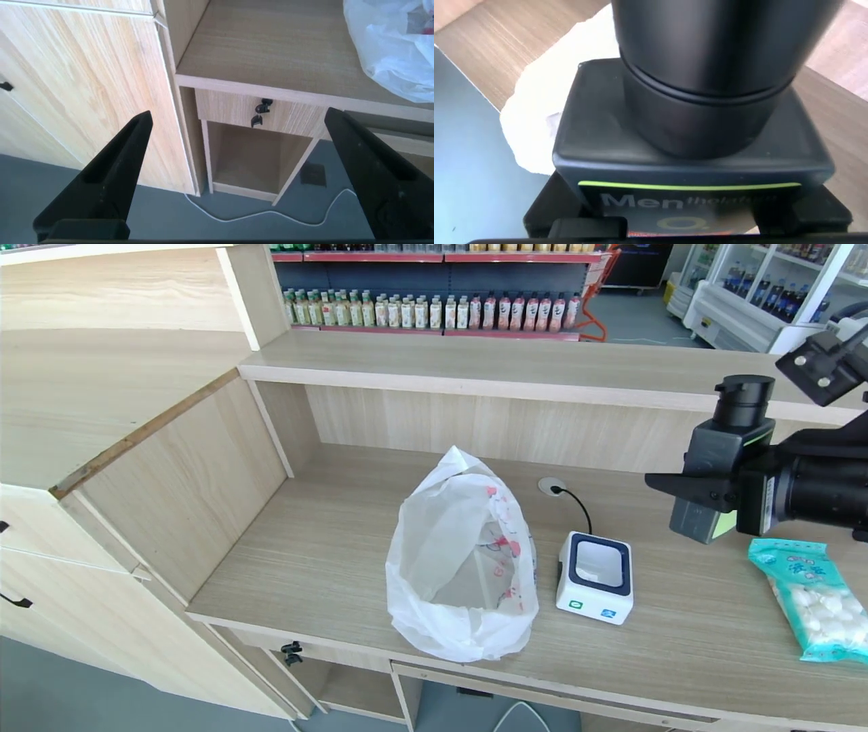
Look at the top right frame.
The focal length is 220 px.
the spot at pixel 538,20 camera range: 52.2 cm.
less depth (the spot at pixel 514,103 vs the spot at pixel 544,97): The spot at pixel 514,103.
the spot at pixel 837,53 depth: 38.4 cm.
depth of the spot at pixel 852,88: 40.9 cm.
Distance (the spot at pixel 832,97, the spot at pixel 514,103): 59.5 cm.
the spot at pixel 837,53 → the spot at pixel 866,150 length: 19.6 cm.
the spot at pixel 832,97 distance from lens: 44.7 cm.
